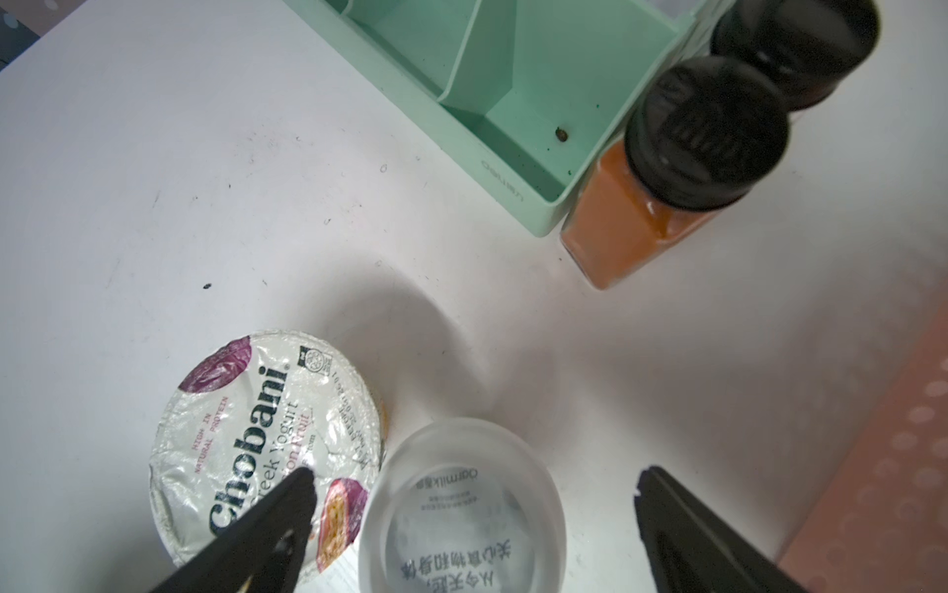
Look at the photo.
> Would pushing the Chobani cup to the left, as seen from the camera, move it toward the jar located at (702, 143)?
No.
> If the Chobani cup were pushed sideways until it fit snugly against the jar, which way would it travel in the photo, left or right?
Right.
